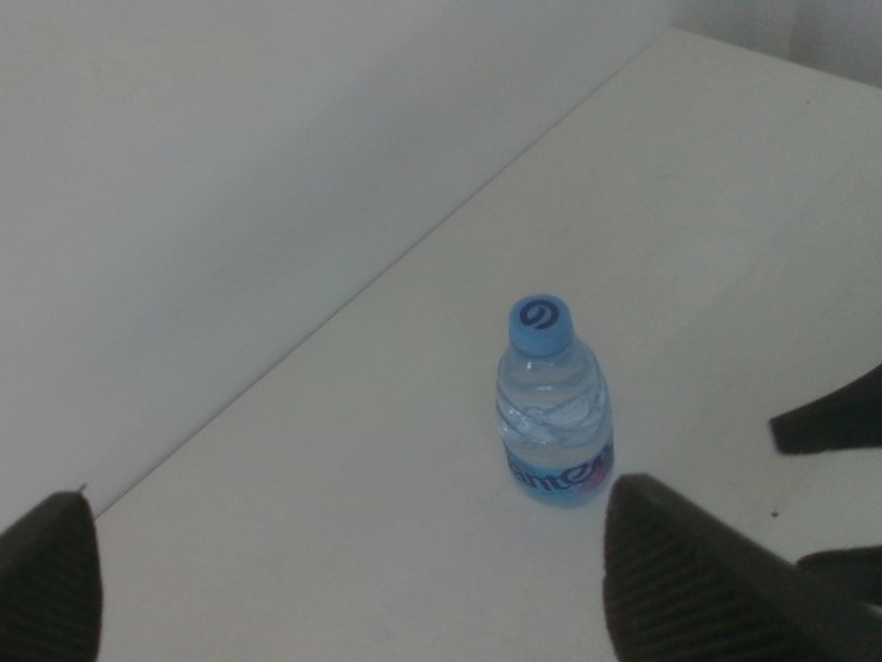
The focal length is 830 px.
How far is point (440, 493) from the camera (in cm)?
57.1
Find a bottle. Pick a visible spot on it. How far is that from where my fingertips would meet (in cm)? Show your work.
Where the fingertips would meet: at (360, 536), depth ≈ 11.9 cm
Bottle: at (555, 405), depth ≈ 43.8 cm
Forward = object depth - fingertip depth = 43.8 - 11.9 = 31.9 cm
Right of the fingertips ≈ 11.3 cm
Down from the fingertips ≈ 0.8 cm
Distance = sqrt(forward^2 + right^2 + down^2) = sqrt(31.9^2 + 11.3^2 + 0.8^2) = 33.9 cm
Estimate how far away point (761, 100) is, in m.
0.70
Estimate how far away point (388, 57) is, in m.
0.59
